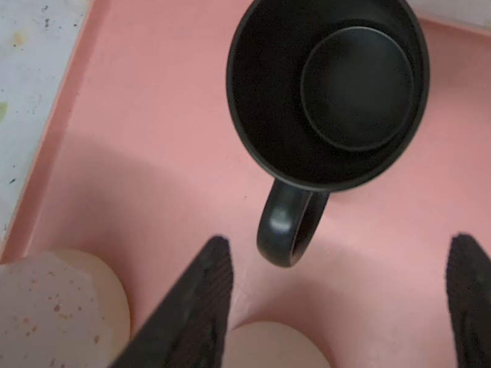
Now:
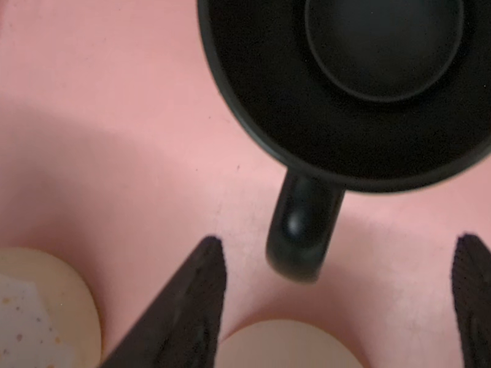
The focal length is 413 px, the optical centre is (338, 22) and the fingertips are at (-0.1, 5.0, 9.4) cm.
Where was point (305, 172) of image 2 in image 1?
[292, 186]
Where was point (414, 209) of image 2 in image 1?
[376, 237]
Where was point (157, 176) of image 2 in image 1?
[184, 201]
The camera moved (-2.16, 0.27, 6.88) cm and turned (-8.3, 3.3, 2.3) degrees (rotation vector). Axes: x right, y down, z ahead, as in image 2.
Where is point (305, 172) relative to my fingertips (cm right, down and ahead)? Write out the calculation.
Same point in image 1: (292, 186)
Lens distortion: small, but non-square pixels can throw off triangulation
Depth by eye ≈ 9.0 cm
Right of the camera ≈ -0.7 cm
Down from the camera ≈ 3.0 cm
From the fingertips = (right, down, depth) − fingertips = (-0.7, 3.0, 9.0) − (-0.1, 5.0, 9.4) = (-0.6, -2.0, -0.4) cm
Between the fingers? no
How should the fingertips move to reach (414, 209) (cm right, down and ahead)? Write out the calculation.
Same point in image 1: (376, 237)
Lens distortion: small
Corrected for the turn = (376, 237) rotated by (8.3, -3.3, -2.3) degrees = (357, 164)
Disparity in x = 357 − 414 = -57 px
Pixels from centre = 357 − 338 = 19 px
Depth = (focal length × move right − pixels from centre × move ahead) / disparity = (413 × (-2.16) − 19 × 6.88) / (-57) = (-892.08 − 130.72) / (-57) = -1022.8 / (-57) = 17.9 cm
Right of the camera ≈ 3.3 cm
Down from the camera ≈ 7.5 cm
From the fingertips = (right, down, depth) − fingertips = (3.3, 7.5, 17.9) − (-0.1, 5.0, 9.4) = (3.4, 2.5, 8.5) cm
Between the fingers? no
